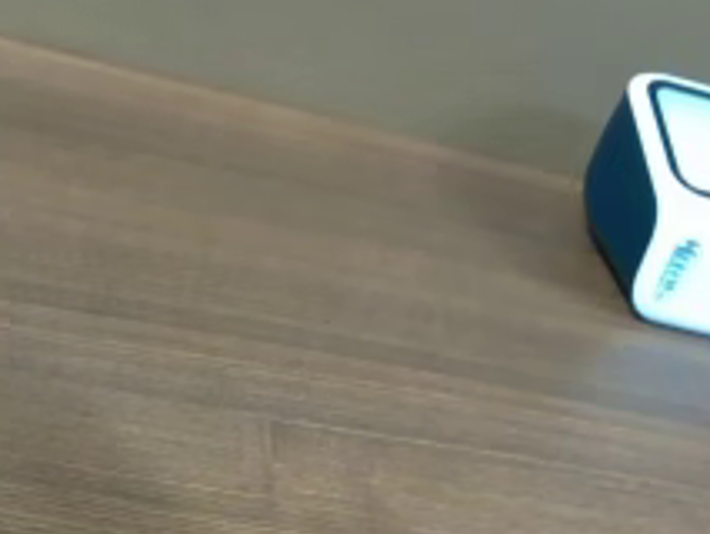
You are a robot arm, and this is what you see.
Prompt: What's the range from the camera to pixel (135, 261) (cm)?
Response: Maybe 44.5cm.

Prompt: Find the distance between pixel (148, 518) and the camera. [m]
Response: About 0.333m.

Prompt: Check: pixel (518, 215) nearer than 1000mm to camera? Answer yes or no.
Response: yes

